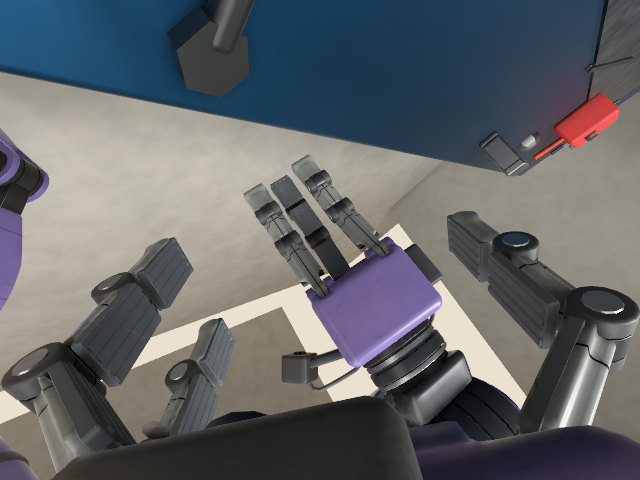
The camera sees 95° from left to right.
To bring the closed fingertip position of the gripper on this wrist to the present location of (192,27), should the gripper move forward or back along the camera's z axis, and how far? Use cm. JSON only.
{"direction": "forward", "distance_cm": 3.3}

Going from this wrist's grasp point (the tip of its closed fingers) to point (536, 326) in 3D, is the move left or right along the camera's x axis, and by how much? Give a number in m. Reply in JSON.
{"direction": "right", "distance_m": 0.066}

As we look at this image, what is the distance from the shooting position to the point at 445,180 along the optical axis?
3858 mm

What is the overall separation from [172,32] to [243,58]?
0.154 feet

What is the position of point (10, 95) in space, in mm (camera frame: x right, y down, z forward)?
(-963, -450, 915)

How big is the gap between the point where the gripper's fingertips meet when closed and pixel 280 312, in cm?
655.1

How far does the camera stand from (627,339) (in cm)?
7.7

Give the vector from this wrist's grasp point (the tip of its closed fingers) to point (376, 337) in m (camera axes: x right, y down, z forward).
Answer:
(0.035, 0.052, 0.040)

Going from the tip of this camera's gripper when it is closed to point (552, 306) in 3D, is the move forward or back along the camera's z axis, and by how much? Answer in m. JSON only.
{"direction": "back", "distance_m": 0.068}

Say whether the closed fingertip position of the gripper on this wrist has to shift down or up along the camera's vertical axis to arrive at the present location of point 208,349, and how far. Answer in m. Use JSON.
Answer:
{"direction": "down", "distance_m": 0.042}

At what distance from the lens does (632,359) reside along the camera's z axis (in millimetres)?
2951

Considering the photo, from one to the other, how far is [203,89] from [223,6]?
0.186 ft

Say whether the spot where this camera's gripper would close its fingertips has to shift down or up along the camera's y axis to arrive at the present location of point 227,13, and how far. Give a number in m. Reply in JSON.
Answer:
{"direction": "up", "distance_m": 0.155}

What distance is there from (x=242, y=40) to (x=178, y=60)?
46 millimetres

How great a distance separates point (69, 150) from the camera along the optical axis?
45.45 inches

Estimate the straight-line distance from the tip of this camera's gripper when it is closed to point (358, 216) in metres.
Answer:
0.107

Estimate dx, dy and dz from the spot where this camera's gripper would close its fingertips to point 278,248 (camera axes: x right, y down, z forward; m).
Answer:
(-0.037, -0.006, 0.092)

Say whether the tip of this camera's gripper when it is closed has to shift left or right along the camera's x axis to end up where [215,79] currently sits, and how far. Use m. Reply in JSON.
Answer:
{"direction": "left", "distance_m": 0.080}

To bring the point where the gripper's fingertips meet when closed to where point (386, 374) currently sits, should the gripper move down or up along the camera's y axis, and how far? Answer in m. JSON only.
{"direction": "down", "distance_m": 0.081}

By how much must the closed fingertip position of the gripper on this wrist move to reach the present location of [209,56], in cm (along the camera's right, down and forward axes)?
(-7.8, -13.9, 4.8)
